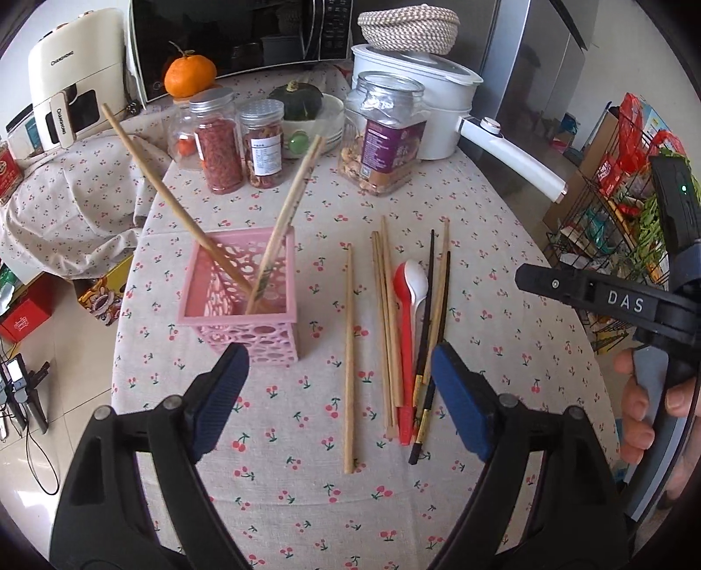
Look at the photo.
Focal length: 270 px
Input: Can you tell if the single wooden chopstick located at <349, 359> is more than 57cm away from the camera? (yes/no)
Output: No.
Input: Can you tell if the surface at <313, 393> is more than 9cm away from the camera? (yes/no)
Output: Yes.
Input: Can you tell if the white spoon located at <418, 285> is more than 50cm away from the camera? (yes/no)
Output: No.
Input: Can you tell if the long handle located at <503, 148> is more than 20cm away from the camera? (yes/no)
Output: Yes.
Input: Can you tell if the red spoon located at <405, 350> is more than 20cm away from the camera? (yes/no)
Output: Yes.
